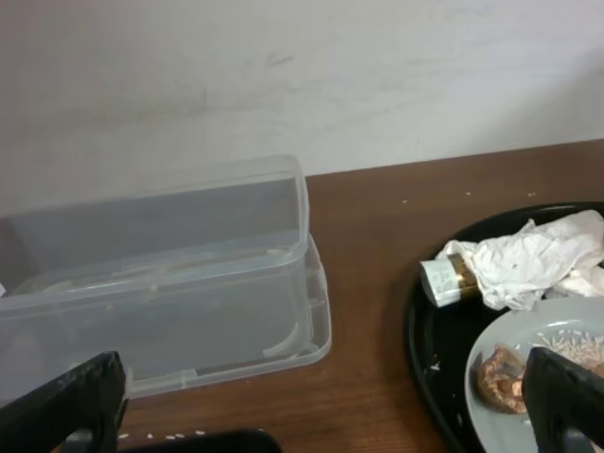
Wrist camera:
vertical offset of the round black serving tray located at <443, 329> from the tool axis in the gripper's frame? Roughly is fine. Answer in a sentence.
The up/down move of the end effector in its own frame that lines it up with the round black serving tray located at <443, 329> is 0.14 metres down.
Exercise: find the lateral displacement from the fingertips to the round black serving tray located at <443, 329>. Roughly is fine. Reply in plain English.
For the round black serving tray located at <443, 329>: 0.09 metres to the right.
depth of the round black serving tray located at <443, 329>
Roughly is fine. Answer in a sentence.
The camera is 0.32 metres from the round black serving tray located at <443, 329>.
